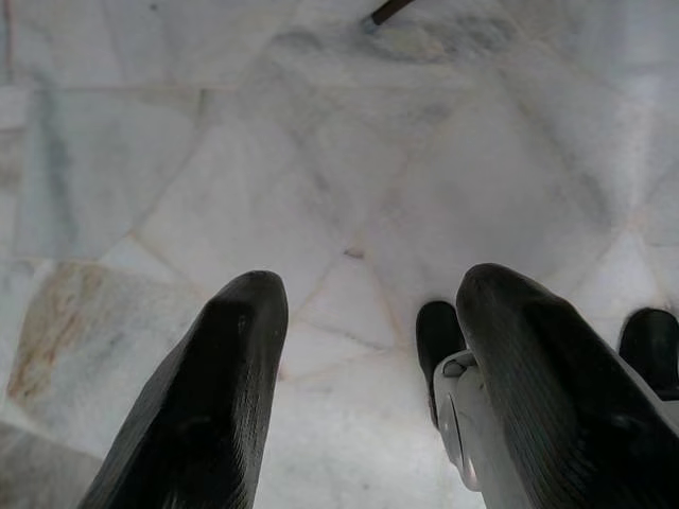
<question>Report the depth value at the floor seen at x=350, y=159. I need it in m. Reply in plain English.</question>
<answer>The camera's distance to the floor seen at x=350, y=159 comes out to 0.700 m.</answer>
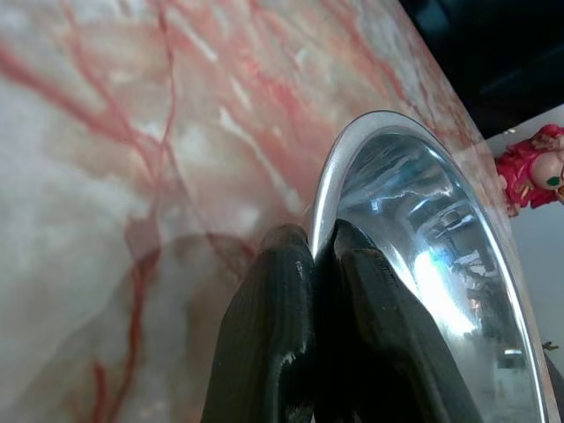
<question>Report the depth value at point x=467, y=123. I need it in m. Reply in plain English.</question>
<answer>The camera's distance to point x=467, y=123 comes out to 0.741 m.</answer>
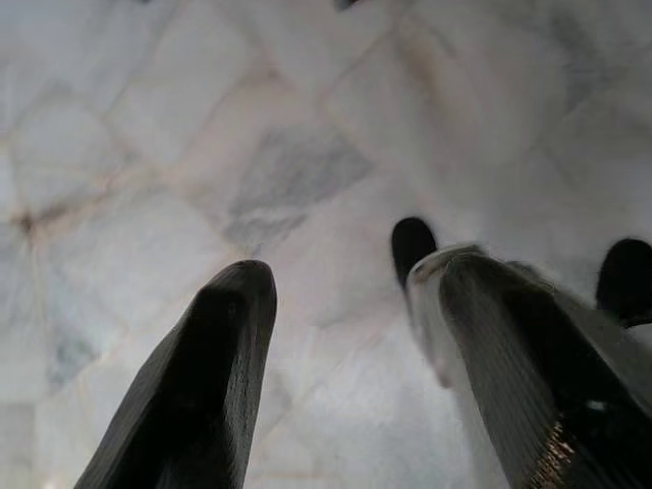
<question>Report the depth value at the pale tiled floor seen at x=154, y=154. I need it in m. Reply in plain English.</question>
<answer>The camera's distance to the pale tiled floor seen at x=154, y=154 comes out to 0.682 m.</answer>
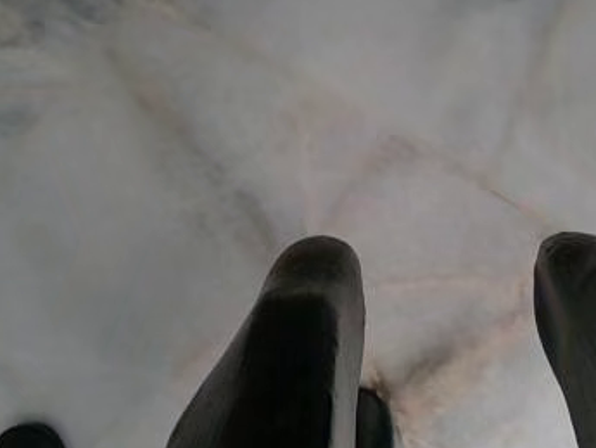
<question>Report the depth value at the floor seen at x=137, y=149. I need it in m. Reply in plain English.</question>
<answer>The camera's distance to the floor seen at x=137, y=149 comes out to 0.717 m.</answer>
